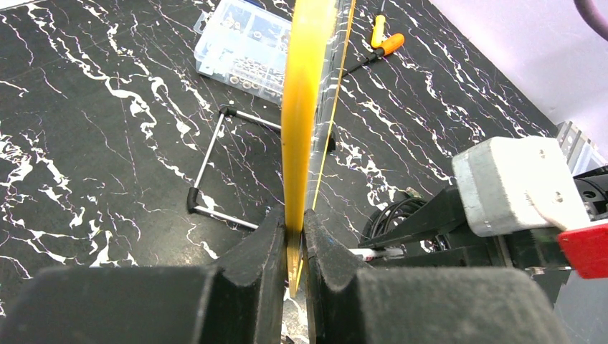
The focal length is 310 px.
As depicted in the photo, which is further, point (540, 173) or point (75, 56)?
point (75, 56)

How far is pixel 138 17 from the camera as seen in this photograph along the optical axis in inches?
17.51

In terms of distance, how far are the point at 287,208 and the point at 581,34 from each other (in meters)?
0.828

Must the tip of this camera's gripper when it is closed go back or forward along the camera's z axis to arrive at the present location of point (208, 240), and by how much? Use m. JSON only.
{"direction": "forward", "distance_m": 0.210}

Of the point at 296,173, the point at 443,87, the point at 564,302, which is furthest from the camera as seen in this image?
the point at 443,87

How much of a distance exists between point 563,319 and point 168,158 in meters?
0.647

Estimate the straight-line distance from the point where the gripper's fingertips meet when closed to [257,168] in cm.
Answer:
27.3

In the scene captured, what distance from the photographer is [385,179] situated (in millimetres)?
481

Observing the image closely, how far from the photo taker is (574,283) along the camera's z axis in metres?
0.533

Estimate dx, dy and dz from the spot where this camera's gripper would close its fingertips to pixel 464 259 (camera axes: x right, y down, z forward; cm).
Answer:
(10.0, 3.2, 3.1)

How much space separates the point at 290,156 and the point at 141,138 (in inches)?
14.28

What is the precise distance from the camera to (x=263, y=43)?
1.509 feet

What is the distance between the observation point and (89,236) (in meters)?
0.321

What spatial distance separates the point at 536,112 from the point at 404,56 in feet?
1.181

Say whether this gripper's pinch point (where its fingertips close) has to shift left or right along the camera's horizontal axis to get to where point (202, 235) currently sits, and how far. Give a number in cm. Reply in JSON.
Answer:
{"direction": "left", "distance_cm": 10.9}

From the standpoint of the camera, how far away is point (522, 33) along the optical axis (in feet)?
2.242

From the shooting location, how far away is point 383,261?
0.826ft

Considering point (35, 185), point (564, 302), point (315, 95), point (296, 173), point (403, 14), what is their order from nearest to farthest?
point (315, 95)
point (296, 173)
point (35, 185)
point (564, 302)
point (403, 14)

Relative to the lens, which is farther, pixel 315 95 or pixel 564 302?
pixel 564 302

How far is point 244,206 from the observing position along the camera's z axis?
390 mm

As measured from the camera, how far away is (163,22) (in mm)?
456

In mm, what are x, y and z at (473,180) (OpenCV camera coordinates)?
(80, 3, 141)

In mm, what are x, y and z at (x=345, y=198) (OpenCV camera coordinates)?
(68, 33, 444)

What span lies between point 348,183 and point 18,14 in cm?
48.0

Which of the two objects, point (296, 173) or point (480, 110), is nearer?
point (296, 173)

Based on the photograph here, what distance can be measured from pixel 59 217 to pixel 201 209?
0.141 m

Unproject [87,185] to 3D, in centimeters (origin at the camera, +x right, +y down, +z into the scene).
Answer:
(-23.3, 1.2, 33.8)
